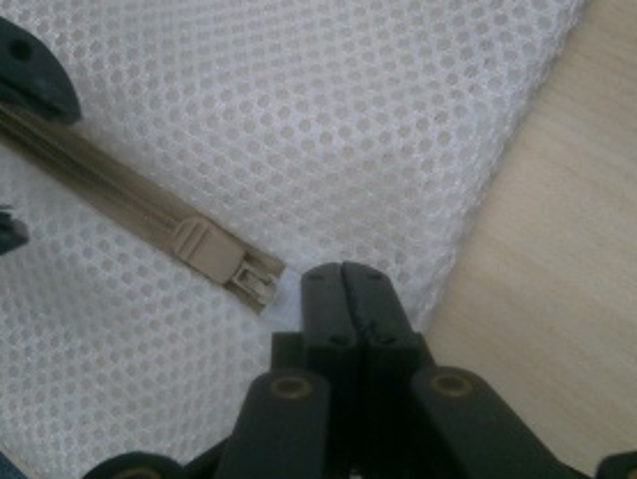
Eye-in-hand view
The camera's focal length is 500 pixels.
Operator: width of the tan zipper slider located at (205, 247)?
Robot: 0.4 inches
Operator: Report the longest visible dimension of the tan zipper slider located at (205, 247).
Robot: 1.1 inches
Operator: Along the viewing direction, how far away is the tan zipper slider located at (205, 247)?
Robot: 4.4 inches
